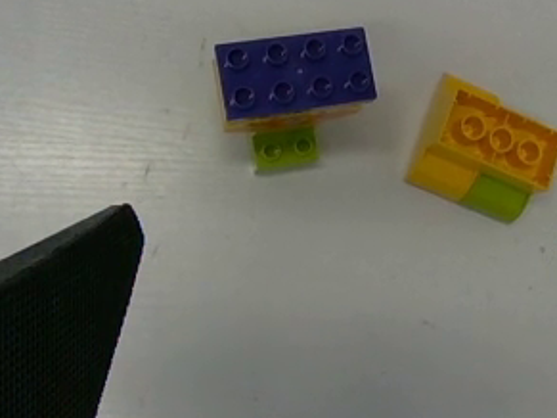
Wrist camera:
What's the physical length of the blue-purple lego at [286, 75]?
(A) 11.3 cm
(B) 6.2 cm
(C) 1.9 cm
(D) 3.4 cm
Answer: B
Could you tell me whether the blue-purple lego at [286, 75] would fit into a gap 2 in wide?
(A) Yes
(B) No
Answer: A
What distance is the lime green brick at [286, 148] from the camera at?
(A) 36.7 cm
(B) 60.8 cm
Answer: A
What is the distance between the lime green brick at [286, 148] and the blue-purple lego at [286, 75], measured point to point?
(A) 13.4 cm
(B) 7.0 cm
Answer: B
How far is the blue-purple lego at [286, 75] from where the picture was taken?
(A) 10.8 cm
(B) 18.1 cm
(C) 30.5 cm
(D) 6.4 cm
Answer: C
